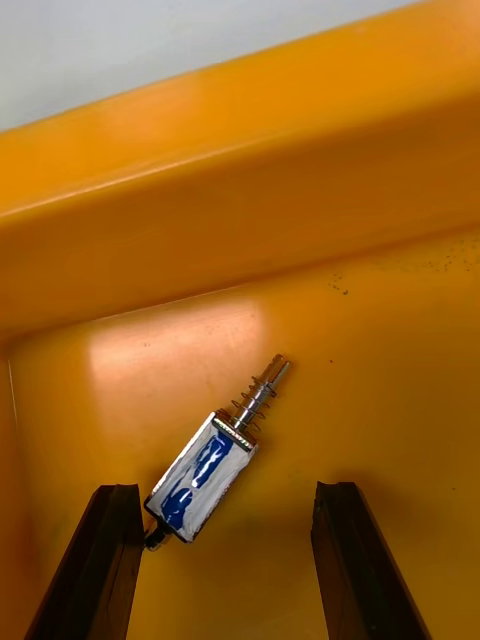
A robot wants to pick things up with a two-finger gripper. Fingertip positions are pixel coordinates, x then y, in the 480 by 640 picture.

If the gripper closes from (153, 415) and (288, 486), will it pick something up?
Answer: Yes

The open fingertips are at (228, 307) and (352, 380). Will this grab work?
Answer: No

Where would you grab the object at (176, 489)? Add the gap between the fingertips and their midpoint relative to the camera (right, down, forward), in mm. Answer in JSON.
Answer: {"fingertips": [[167, 410], [272, 499]], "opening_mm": 39, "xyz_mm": [-4, 41, 113]}

